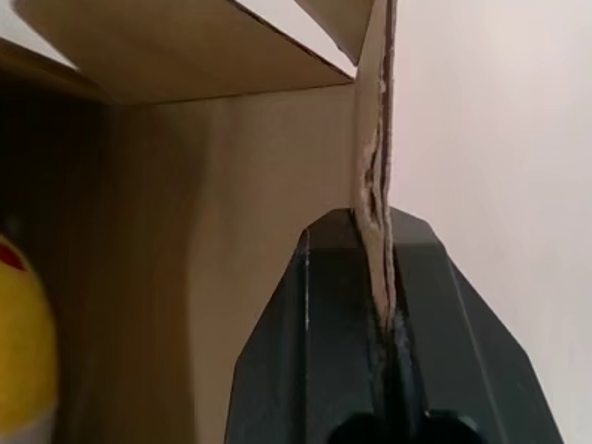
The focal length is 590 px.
The camera sees pixel (x=87, y=68) at a depth of 14.4 cm.
Of pixel (x=408, y=283) and pixel (x=14, y=371), the one in front from the camera's view is pixel (x=408, y=283).
The camera is separated from pixel (x=32, y=316) by 13.5 cm.
Along the camera's viewing axis, pixel (x=27, y=368) is 13.2 cm out.
The image puts pixel (x=337, y=230) at a depth of 8.0 cm.
Looking through the camera, pixel (x=419, y=247) is about 7.2 cm away.
